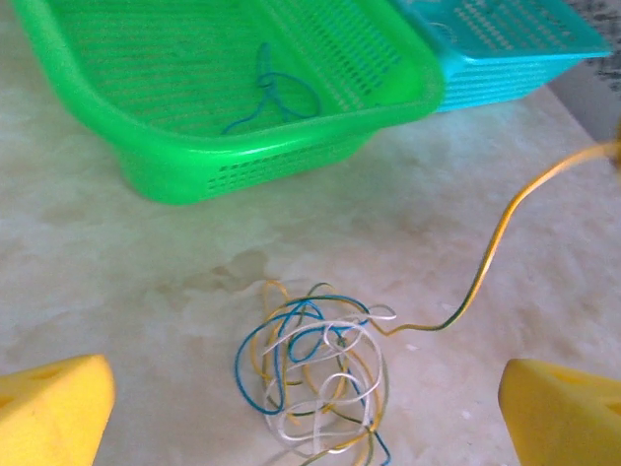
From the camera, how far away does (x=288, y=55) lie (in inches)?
15.21

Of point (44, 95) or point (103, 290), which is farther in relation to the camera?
point (44, 95)

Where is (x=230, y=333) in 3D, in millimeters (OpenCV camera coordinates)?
(-48, 60, 230)

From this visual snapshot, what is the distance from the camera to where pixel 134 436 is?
185 millimetres

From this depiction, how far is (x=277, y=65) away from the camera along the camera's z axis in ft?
1.242

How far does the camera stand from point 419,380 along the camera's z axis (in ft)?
0.854

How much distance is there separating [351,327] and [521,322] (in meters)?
0.166

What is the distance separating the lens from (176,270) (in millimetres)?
238

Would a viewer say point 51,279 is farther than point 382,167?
No

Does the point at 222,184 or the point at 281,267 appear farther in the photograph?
the point at 281,267

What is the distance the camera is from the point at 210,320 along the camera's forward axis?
229mm

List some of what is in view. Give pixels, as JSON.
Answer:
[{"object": "blue cable", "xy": [270, 90]}]

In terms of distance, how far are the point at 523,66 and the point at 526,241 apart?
0.597ft

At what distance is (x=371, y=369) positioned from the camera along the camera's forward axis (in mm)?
251

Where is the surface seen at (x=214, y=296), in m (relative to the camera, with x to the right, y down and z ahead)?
(-0.059, 0.039, 0.238)

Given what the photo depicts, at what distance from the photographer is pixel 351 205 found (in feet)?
1.061

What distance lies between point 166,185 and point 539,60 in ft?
1.221

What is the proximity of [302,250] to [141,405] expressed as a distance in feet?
0.460
